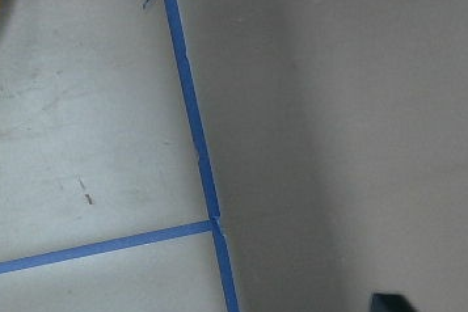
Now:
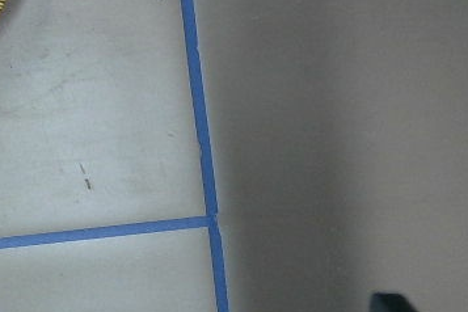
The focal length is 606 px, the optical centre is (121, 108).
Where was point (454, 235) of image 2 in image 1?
[452, 216]
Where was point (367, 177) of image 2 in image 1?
[363, 167]
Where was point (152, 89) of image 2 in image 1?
[145, 99]
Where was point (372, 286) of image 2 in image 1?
[378, 274]
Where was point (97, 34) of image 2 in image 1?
[86, 49]
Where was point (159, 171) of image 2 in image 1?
[158, 179]
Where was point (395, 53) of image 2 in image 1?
[379, 43]
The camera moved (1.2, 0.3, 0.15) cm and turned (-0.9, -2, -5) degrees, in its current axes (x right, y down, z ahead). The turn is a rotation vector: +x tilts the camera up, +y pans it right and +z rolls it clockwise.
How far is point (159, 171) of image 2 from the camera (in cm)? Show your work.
In image 1: (158, 179)
Lens distortion: small
Without the rotation = (158, 179) rotated by (0.9, 2, 5) degrees = (173, 173)
Disparity in x = 173 − 159 = 14 px
Pixels from centre = 173 − 121 = 52 px
Depth = (focal length × move right − pixels from centre × move ahead) / disparity = (606 × 1.2 − 52 × 0.15) / 14 = (727.2 − 7.8) / 14 = 719.4 / 14 = 51.4 cm
